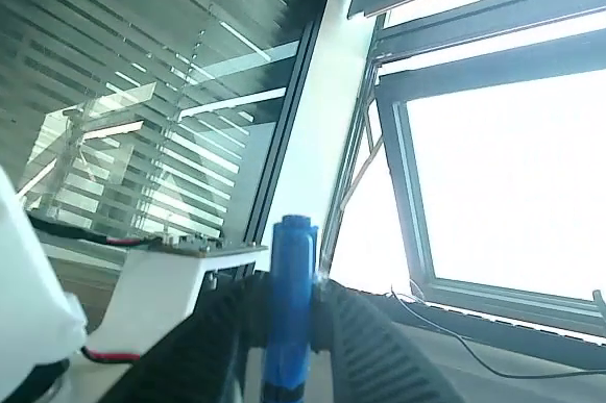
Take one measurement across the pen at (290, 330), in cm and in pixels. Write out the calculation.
True span ≈ 1.1 cm
Endpoints: (268, 329), (311, 332)
Span in the image = √((311 - 268)² + (332 - 329)²) = 43 px
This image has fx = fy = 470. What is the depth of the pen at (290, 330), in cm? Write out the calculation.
Depth = focal length × true span / span in the image = 470 × 1.1 / 43 = 12.0 cm
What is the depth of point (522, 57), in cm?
83.6
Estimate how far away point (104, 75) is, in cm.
68.4
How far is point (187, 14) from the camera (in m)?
0.779
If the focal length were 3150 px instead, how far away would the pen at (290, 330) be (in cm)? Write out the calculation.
Depth = focal length × true span / span in the image = 3150 × 1.1 / 43 = 80.6 cm
